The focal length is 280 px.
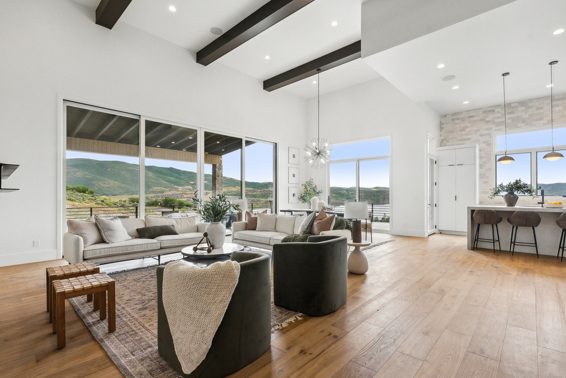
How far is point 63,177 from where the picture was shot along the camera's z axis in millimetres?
4787

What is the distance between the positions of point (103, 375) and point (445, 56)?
19.8 ft

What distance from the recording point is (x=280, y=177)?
867 cm

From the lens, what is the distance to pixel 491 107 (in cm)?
743

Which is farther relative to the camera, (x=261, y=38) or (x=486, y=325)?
(x=261, y=38)

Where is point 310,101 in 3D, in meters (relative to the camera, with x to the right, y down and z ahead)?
(0.94, -2.95, 9.60)

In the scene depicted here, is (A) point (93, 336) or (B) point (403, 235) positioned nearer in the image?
(A) point (93, 336)

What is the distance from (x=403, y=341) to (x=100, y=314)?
8.28ft

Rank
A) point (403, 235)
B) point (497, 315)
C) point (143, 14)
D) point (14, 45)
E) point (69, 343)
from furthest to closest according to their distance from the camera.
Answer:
point (403, 235) > point (143, 14) > point (14, 45) > point (497, 315) > point (69, 343)

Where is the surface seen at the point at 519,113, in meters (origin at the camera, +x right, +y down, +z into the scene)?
(5.96, -1.89, 7.05)

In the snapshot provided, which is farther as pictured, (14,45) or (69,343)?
(14,45)

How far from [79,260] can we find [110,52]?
12.8ft

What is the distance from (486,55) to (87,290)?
20.7ft

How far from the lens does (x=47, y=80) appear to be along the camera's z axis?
4595 mm

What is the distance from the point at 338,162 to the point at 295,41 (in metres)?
4.10

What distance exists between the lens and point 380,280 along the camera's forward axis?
3.55 metres

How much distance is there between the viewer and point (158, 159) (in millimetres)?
5959

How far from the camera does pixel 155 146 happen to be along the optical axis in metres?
5.92

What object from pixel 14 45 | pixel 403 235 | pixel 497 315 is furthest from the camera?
pixel 403 235

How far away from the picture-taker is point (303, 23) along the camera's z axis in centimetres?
540

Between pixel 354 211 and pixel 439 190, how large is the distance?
408 cm

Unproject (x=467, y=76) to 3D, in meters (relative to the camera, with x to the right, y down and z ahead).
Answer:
(3.68, -2.23, 5.59)

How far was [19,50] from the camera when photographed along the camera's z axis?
4.36m
